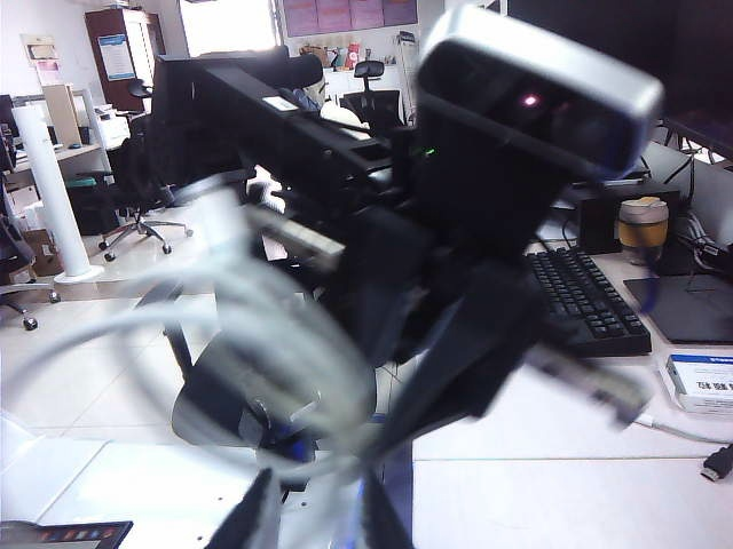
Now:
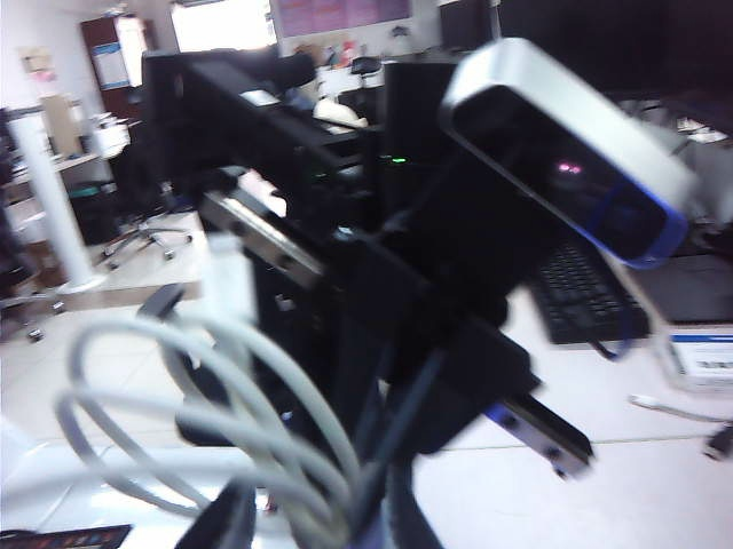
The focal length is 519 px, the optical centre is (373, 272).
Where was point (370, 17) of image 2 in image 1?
[375, 21]
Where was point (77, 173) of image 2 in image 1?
[76, 163]
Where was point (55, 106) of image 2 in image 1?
[56, 96]
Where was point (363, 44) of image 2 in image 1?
[368, 47]
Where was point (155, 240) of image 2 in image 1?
[154, 233]
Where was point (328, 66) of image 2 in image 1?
[331, 68]
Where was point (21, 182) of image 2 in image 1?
[20, 170]
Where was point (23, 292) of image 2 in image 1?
[19, 279]
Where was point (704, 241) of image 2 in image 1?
[705, 262]
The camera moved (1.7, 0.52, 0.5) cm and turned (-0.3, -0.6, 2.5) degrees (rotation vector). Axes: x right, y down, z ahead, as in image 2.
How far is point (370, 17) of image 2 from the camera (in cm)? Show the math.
Same point in image 1: (375, 21)
Lens distortion: small
Without the rotation = (375, 21) rotated by (0.3, 0.6, -2.5) degrees = (369, 18)
Disparity in x = 369 - 370 = -1 px, too small to triangulate
Estimated depth ~ 644.8 cm
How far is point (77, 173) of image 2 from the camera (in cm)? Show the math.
Same point in image 1: (76, 163)
Lens distortion: small
Without the rotation = (76, 163) rotated by (0.3, 0.6, -2.5) degrees = (78, 174)
Disparity in x = 78 - 77 = 1 px, too small to triangulate
Estimated depth ~ 389.1 cm
